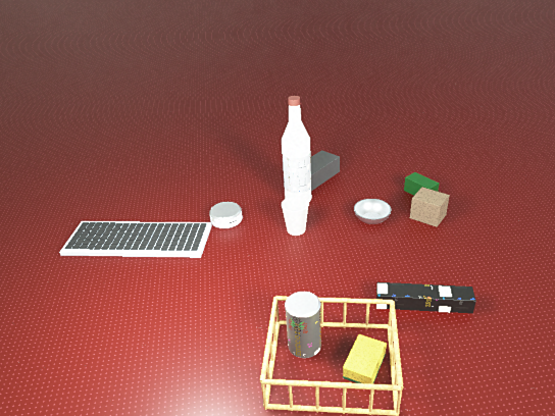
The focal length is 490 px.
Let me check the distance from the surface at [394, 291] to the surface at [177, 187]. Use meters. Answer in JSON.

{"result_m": 0.77}

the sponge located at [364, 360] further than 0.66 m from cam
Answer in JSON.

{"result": true}

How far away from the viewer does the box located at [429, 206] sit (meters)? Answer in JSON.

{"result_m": 1.25}

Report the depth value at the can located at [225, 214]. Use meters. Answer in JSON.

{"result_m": 1.31}

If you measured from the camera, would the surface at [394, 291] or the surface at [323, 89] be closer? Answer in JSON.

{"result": "surface at [394, 291]"}

